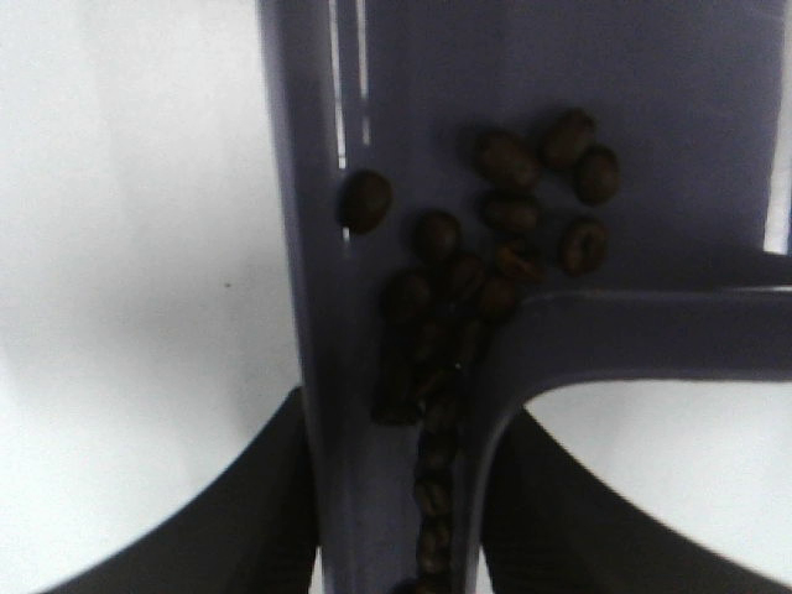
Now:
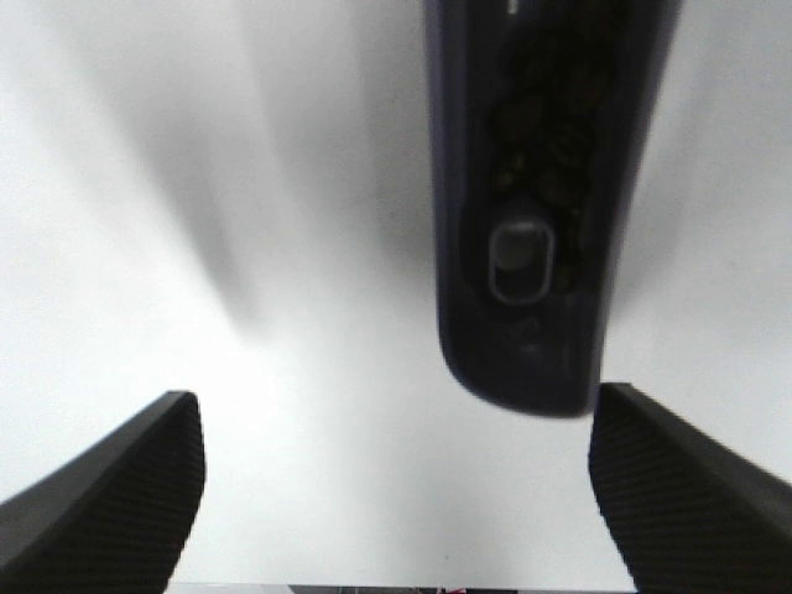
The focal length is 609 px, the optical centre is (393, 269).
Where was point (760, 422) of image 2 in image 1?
out of view
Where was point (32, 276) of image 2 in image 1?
out of view
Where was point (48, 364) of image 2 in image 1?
out of view
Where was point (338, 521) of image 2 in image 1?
out of view
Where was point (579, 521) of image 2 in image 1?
out of view
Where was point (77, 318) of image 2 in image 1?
out of view
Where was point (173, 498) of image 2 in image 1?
on the gripper
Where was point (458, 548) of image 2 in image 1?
out of view
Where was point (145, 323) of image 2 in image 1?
out of view
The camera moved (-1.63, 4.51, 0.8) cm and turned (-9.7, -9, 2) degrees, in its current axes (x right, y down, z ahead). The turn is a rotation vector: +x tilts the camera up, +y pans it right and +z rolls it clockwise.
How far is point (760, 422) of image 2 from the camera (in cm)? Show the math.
Match in image 1: out of view, so can't triangulate
Depth: about 17.2 cm
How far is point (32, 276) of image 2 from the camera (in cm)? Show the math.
Match in image 1: out of view, so can't triangulate
Depth: about 16.0 cm
